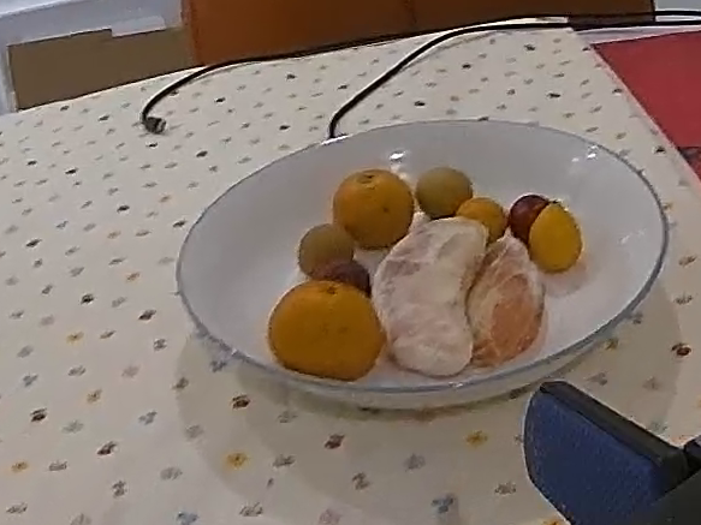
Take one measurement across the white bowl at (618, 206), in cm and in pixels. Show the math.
Actual span: about 20.2 cm
Edges: (177, 286), (668, 247)
Span in the image = sqrt((668 - 177)^2 + (286 - 247)^2) = 493 px
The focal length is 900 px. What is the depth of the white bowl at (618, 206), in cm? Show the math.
Depth = focal length * actual span / span in the image = 900 * 20.2 / 493 = 36.9 cm
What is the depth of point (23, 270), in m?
0.49
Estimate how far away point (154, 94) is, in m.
0.70
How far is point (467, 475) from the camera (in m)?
0.30
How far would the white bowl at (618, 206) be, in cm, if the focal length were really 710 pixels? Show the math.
Depth = focal length * actual span / span in the image = 710 * 20.2 / 493 = 29.1 cm
